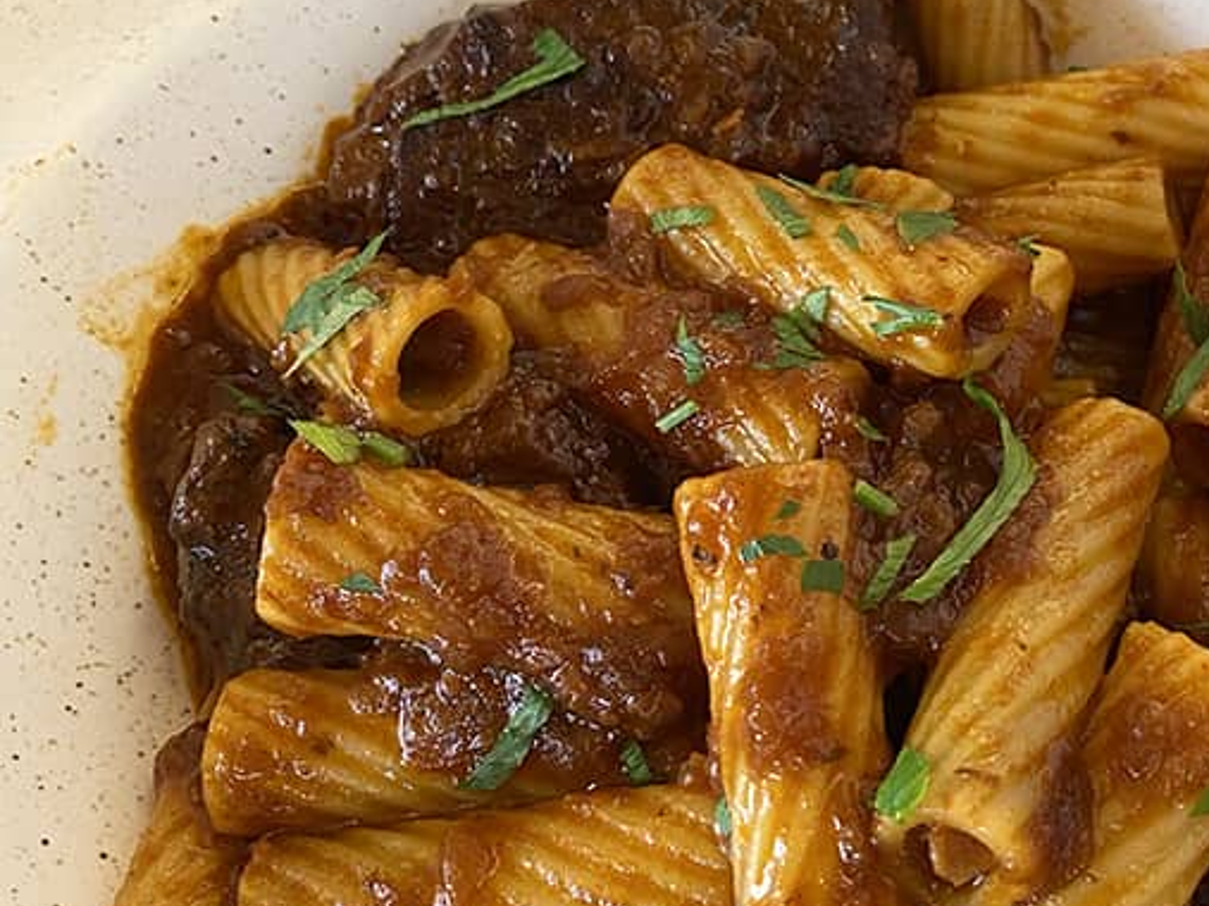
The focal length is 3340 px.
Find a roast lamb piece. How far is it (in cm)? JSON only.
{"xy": [630, 91], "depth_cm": 37.9}
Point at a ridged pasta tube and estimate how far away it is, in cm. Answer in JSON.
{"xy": [795, 759], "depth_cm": 31.1}
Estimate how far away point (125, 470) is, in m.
0.356
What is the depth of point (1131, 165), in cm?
37.2
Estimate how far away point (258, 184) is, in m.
0.379
